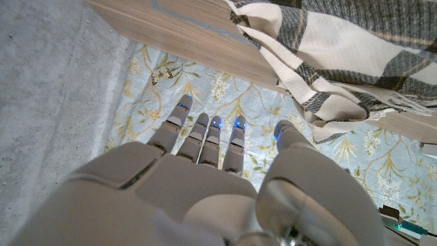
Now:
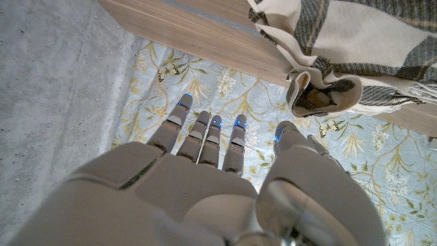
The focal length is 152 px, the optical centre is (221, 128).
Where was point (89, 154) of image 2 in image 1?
[80, 156]
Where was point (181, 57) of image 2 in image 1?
[174, 61]
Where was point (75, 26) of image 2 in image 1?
[66, 30]
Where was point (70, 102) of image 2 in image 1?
[61, 105]
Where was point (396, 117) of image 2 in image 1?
[387, 123]
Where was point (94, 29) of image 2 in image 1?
[86, 33]
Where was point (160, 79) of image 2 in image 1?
[154, 82]
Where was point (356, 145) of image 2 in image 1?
[348, 150]
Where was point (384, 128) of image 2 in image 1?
[376, 133]
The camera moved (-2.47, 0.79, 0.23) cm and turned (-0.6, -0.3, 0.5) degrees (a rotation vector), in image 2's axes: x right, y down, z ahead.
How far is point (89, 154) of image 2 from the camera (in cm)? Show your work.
Match in image 1: (80, 156)
Lens distortion: small
Corrected for the turn = (80, 156) rotated by (0.6, 0.3, -0.5) degrees = (82, 155)
Disparity in x = 82 - 89 = -7 px, too small to triangulate
Estimated depth ≈ 53.1 cm
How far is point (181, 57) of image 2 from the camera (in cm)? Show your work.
Match in image 1: (174, 61)
Lens distortion: small, but non-square pixels can throw off triangulation
Estimated depth ≈ 58.4 cm
